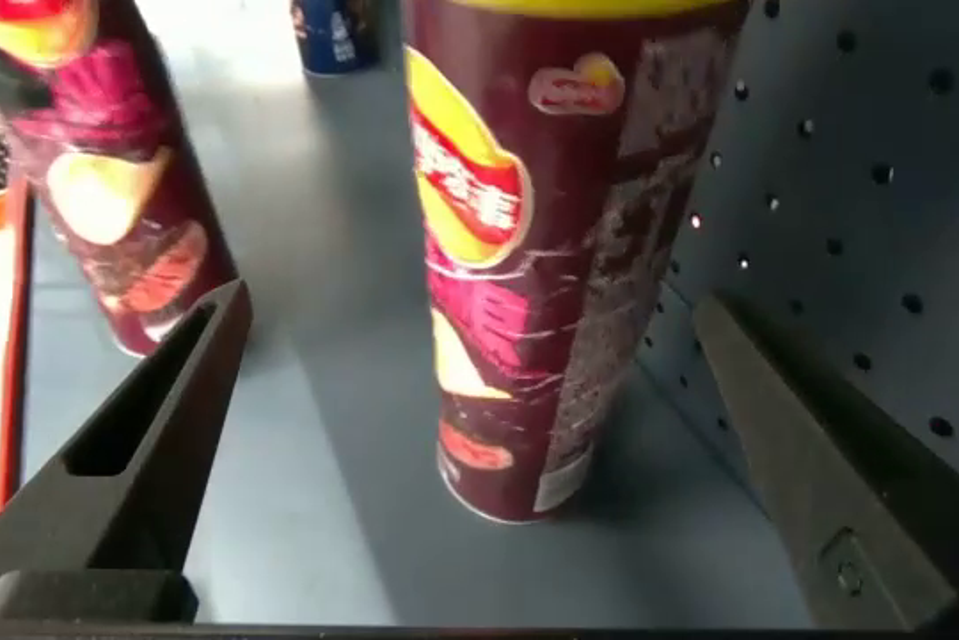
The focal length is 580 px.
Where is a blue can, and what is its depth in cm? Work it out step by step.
Position in the image: (350, 41)
Endpoints: (297, 37), (375, 37)
Apparent size = 375 - 297 = 78 px
True size ≈ 6.6 cm
Depth = focal length * true size / apparent size = 580 * 6.6 / 78 = 49.1 cm
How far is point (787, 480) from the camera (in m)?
0.091
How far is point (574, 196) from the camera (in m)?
0.121
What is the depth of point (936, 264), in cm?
14.8
